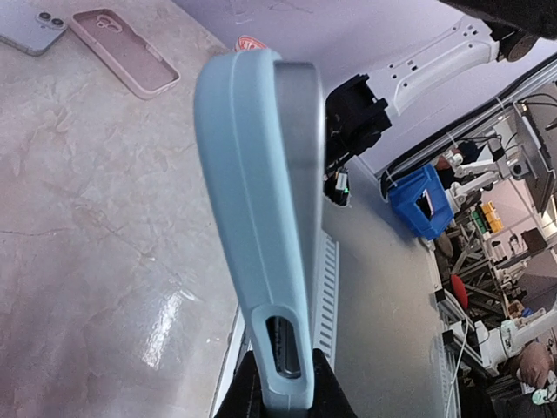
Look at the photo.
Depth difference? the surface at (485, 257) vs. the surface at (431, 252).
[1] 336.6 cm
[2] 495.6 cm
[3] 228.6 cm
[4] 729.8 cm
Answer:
[3]
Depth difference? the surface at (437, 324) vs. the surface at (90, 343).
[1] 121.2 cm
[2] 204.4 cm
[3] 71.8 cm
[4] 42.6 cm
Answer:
[4]
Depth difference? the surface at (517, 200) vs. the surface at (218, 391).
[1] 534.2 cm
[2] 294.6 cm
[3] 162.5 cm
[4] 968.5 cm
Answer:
[2]
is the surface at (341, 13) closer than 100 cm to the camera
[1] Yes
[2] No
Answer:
[1]
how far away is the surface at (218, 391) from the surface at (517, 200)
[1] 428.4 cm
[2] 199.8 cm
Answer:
[1]
